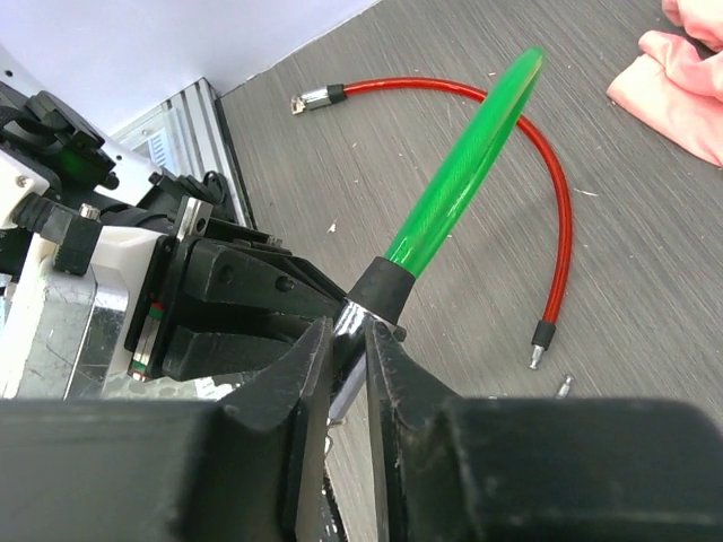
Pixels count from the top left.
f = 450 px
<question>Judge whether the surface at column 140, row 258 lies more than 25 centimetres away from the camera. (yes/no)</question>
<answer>no</answer>
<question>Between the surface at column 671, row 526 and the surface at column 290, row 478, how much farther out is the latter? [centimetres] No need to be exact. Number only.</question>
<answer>4</answer>
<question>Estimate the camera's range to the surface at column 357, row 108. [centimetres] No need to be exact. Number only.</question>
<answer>62</answer>
